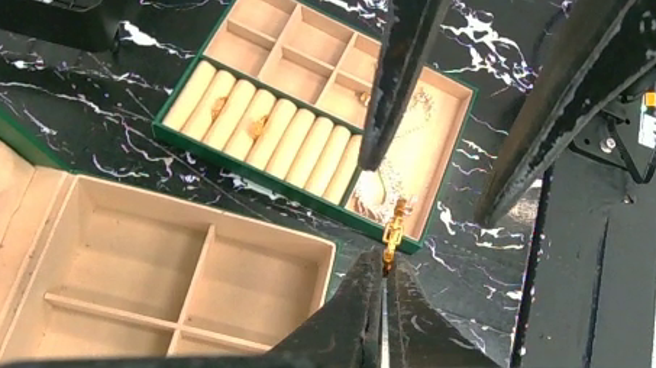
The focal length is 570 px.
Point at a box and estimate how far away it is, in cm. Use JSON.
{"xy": [270, 103], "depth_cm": 43.4}
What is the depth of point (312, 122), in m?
0.440
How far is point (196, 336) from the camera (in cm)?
36.7
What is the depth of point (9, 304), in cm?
30.9
